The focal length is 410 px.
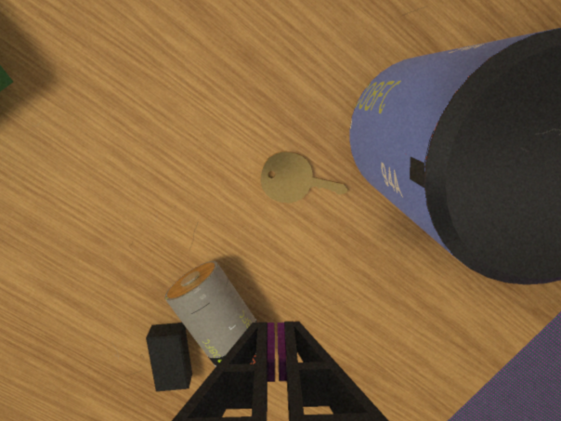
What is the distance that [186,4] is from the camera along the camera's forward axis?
194 mm

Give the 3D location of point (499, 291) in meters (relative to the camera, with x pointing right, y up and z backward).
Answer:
(0.134, -0.049, -0.248)

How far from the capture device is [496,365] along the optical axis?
10.39 inches

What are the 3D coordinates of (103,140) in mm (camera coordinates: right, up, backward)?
(-92, 36, -211)

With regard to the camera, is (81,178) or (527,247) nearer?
(527,247)

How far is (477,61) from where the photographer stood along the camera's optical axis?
0.365 feet

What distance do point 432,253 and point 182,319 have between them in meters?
0.146

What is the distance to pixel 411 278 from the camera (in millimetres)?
243

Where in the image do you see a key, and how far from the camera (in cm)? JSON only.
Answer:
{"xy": [293, 177], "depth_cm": 21.8}

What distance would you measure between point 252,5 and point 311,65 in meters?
0.040

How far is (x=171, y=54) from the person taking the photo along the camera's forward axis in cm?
20.0

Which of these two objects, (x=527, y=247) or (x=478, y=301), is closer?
(x=527, y=247)

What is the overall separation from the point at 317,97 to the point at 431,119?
10.2 cm

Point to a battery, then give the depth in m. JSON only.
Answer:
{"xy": [210, 309], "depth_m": 0.206}

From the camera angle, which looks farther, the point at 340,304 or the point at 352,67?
the point at 340,304

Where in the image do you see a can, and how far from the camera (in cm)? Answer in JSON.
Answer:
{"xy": [482, 151], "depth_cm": 10.9}

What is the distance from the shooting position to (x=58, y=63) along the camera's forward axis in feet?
0.653

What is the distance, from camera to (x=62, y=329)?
241 mm

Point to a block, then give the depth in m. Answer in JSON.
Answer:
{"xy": [169, 356], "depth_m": 0.233}

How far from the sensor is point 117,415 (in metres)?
0.261

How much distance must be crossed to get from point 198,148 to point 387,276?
0.433 feet
